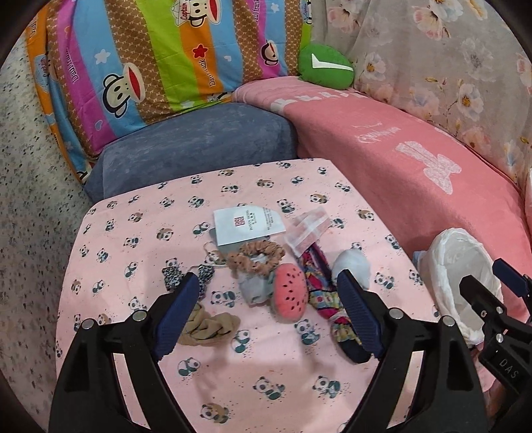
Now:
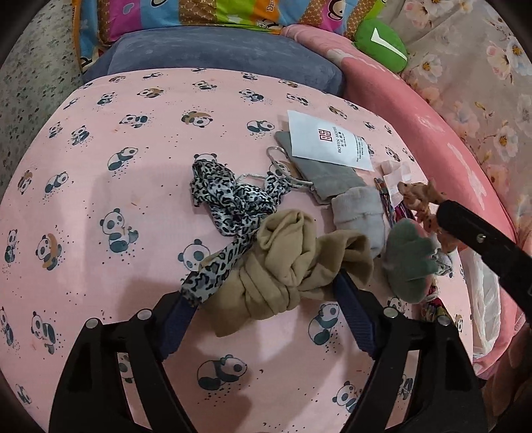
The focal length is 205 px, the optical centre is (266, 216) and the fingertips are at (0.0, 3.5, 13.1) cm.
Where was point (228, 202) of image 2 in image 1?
[177, 287]
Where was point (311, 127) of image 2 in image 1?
[229, 219]
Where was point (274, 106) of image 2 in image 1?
[211, 206]
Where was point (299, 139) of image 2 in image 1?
[220, 232]
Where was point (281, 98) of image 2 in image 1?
[217, 195]
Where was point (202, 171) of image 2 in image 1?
[165, 274]
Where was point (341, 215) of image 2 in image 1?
[239, 280]
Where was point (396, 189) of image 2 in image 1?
[300, 239]
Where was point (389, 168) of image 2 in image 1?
[299, 222]
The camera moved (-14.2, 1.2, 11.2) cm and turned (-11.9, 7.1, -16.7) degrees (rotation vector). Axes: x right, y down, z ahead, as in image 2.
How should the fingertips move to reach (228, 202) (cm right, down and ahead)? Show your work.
In image 1: (177, 287)
Lens distortion: too large to triangulate
Depth by eye ≈ 13.5 cm
Right of the camera = (x - centre x) · depth / focal length = (228 - 266) · 13.5 / 205 = -2.5 cm
Down from the camera = (y - centre y) · depth / focal length = (202 - 216) · 13.5 / 205 = -0.9 cm
Offset = (right, down, depth) - fingertips = (-2.5, -0.9, 13.5) - (0.0, 3.5, 13.1) = (-2.5, -4.4, 0.4) cm
Between the fingers? no
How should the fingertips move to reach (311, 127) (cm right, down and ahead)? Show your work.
In image 1: (229, 219)
Lens distortion: small
Corrected for the turn = (229, 219) rotated by (11.9, -7.1, 16.7) degrees = (208, 161)
Shift in x = 208 - 311 = -103 px
Pixels from centre = 208 - 266 = -58 px
Depth = (focal length · move right - pixels from centre · move ahead) / shift = (205 · (-14.2) - (-58) · 11.2) / (-103) = (-2911 - (-649.6)) / (-103) = -2261.4 / (-103) = 22.0 cm
Right of the camera ≈ 5.2 cm
Down from the camera ≈ -10.3 cm
Offset = (right, down, depth) - fingertips = (5.2, -10.3, 22.0) - (0.0, 3.5, 13.1) = (5.2, -13.8, 8.9) cm
Between the fingers? no
